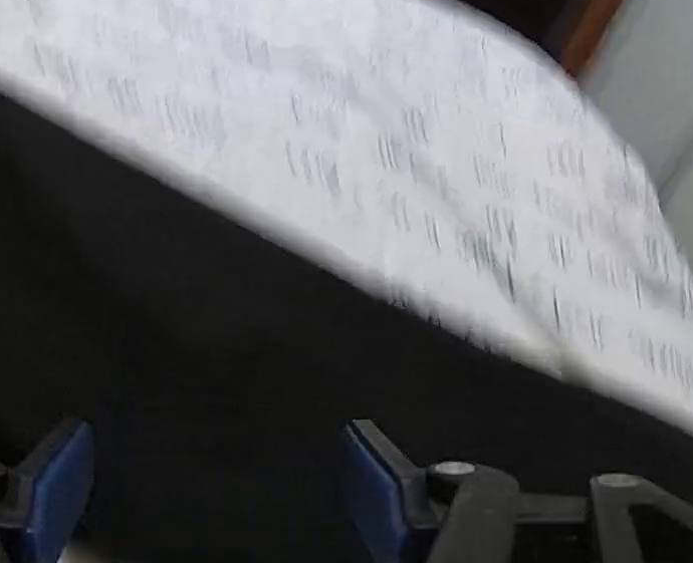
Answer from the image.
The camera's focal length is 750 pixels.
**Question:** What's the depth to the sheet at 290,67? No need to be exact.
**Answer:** The depth of the sheet at 290,67 is 0.46 m.

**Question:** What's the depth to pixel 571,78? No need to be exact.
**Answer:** The depth of pixel 571,78 is 1.79 m.

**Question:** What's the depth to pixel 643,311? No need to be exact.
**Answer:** The depth of pixel 643,311 is 0.37 m.

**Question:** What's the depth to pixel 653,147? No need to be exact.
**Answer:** The depth of pixel 653,147 is 1.16 m.

